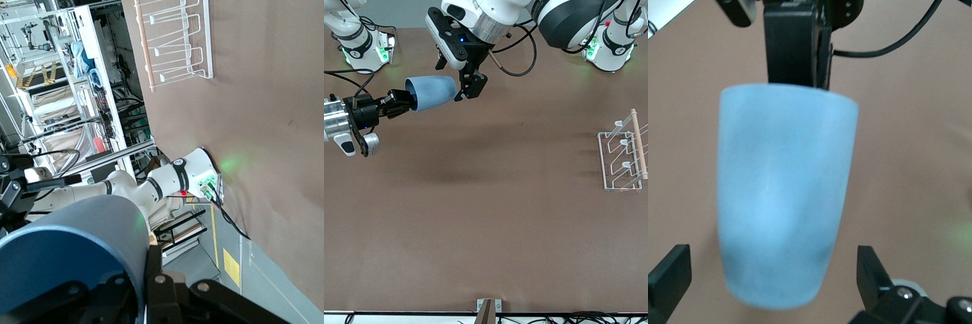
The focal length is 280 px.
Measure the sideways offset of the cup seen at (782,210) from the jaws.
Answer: 5 millimetres right
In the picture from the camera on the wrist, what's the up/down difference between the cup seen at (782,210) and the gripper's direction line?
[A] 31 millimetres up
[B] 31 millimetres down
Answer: [A] 31 millimetres up
